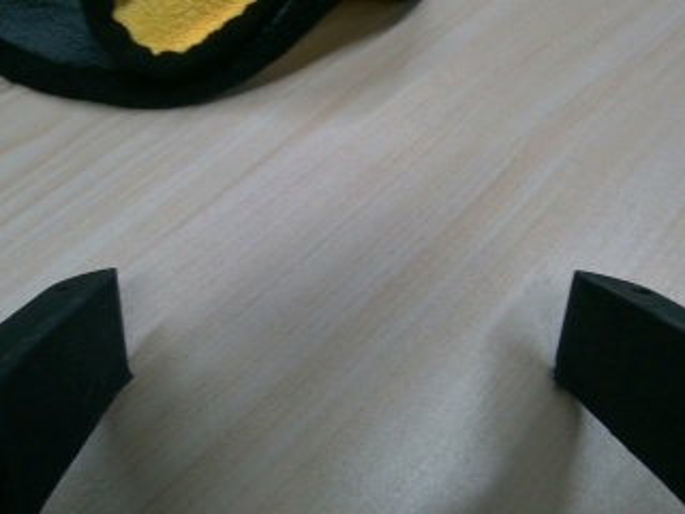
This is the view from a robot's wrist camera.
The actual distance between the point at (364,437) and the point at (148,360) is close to 48mm.
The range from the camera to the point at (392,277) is 110mm.
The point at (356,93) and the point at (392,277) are 59mm apart.
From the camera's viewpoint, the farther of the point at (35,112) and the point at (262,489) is the point at (35,112).
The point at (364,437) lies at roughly 94mm from the camera.
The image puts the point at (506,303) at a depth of 110mm.
